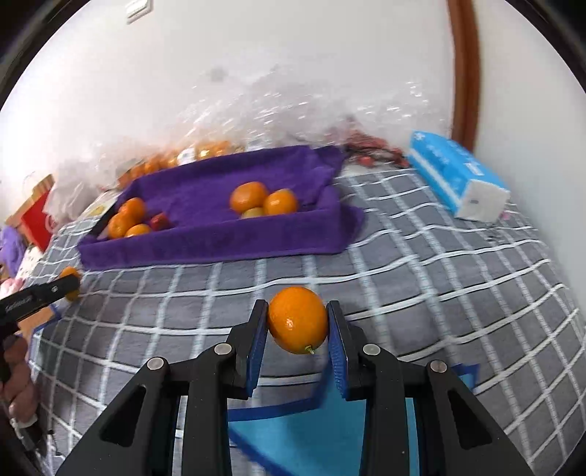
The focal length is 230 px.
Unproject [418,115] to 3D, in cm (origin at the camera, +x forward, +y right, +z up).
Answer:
(34.8, 24.3, 26.9)

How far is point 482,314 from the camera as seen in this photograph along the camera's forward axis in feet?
0.413

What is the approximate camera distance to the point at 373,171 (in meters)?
0.328

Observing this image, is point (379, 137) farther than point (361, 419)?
Yes

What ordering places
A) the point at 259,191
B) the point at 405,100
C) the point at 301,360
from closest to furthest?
the point at 301,360 < the point at 259,191 < the point at 405,100

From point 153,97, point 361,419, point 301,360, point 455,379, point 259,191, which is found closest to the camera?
point 455,379

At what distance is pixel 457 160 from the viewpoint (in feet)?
0.675

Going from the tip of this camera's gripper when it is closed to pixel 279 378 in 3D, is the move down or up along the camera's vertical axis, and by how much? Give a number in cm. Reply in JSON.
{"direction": "down", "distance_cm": 4.0}

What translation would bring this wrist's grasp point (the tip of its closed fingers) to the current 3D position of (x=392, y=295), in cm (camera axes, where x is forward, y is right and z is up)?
(2.3, 6.8, 0.3)

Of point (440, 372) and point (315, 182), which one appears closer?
point (440, 372)

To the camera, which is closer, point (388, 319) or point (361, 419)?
point (361, 419)

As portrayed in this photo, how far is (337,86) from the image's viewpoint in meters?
0.397

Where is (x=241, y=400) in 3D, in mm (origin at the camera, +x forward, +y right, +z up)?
(107, -33, -88)

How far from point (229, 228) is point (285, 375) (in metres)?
0.126

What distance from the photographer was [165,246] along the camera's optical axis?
192mm

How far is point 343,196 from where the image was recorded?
26.3cm

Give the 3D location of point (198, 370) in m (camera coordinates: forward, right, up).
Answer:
(0.060, -0.032, -0.039)

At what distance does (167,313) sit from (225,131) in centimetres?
39.0

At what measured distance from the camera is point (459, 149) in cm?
23.5

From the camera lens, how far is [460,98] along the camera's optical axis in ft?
1.140

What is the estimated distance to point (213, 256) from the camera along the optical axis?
201 mm

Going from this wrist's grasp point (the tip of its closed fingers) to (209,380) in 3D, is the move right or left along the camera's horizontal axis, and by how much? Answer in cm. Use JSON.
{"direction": "left", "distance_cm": 2.8}

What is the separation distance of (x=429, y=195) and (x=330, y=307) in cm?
21.9

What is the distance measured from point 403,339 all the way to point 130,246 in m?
0.260

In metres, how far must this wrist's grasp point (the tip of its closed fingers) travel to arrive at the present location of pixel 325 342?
0.028

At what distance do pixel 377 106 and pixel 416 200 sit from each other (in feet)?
1.026

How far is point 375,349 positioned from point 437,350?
0.078m
